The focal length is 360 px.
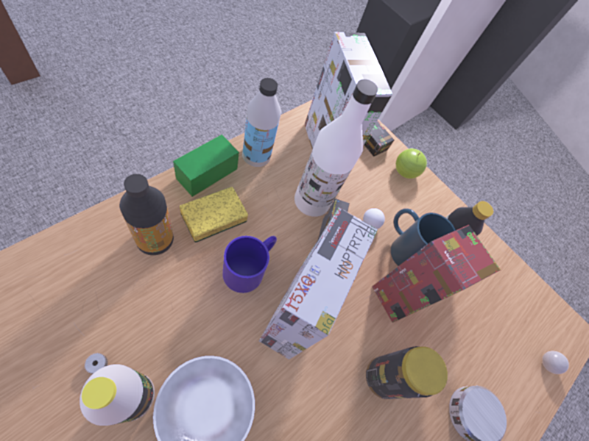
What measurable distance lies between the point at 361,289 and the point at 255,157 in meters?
0.331

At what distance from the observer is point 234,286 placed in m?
0.594

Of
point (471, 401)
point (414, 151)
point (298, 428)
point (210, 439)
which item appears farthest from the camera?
point (414, 151)

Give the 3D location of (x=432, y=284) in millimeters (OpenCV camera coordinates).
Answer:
(200, 92, 517)

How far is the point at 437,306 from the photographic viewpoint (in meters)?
0.684

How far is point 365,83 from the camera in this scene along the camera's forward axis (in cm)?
47.8

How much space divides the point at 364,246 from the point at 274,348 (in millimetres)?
244

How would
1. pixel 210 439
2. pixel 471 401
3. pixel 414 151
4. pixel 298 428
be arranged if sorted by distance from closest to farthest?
pixel 210 439, pixel 298 428, pixel 471 401, pixel 414 151

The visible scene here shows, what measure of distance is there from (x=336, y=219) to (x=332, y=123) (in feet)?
0.573

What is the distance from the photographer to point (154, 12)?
7.397 feet

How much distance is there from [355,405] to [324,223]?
0.315 metres

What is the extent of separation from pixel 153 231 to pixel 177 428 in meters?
0.285

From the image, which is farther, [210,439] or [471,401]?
[471,401]

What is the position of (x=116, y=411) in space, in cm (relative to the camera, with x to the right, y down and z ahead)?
(-19.5, 21.0, 39.2)

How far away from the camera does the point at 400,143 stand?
0.862m

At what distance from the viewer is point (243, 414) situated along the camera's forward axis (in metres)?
0.521

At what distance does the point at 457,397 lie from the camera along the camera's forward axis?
0.590m

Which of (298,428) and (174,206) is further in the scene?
(174,206)

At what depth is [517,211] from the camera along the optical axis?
2.106m

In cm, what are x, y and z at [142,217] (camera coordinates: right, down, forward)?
(-21.5, -0.4, 50.5)

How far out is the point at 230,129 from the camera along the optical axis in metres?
1.952

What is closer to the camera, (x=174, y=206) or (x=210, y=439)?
(x=210, y=439)

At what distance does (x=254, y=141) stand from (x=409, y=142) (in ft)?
5.666
